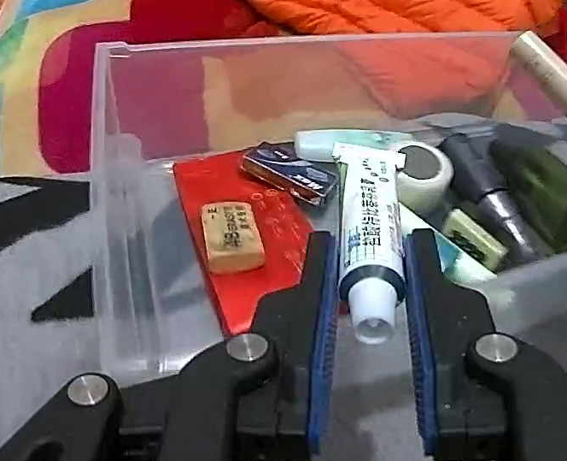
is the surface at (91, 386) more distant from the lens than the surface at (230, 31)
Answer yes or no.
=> no
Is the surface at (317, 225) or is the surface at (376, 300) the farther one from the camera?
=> the surface at (317, 225)
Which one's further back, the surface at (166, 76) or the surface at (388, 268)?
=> the surface at (166, 76)
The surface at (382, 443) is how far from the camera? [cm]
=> 20.7 cm
